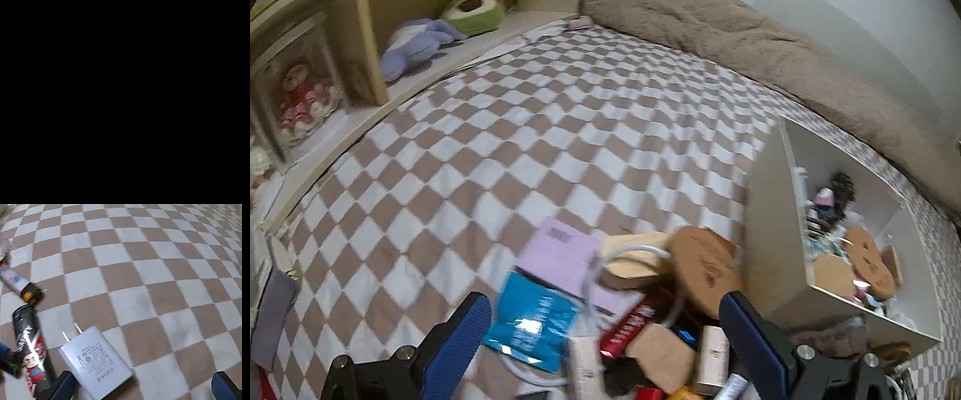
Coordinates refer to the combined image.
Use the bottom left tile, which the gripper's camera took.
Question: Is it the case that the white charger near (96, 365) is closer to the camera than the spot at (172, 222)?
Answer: yes

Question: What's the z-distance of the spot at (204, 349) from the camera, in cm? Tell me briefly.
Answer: From the viewpoint of this photo, the spot at (204, 349) is 13.6 cm away.

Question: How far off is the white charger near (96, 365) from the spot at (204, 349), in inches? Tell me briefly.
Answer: The spot at (204, 349) and the white charger near (96, 365) are 4.1 in apart.

